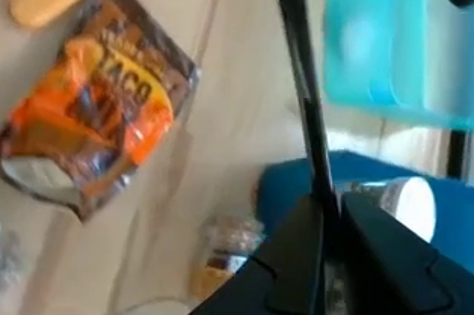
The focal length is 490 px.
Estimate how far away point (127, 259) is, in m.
0.267
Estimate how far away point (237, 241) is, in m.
0.281
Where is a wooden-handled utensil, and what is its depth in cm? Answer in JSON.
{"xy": [43, 2], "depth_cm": 23.5}
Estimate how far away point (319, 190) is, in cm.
10.0
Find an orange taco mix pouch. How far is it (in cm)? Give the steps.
Pixel: (95, 115)
Edges: (47, 70), (153, 149)
Size in the image = √((153 − 47)² + (149 − 70)²) = 132 px
True size ≈ 6.3 cm
Distance from the camera = focal length × true size / size in the image = 490 × 6.3 / 132 = 23.4 cm
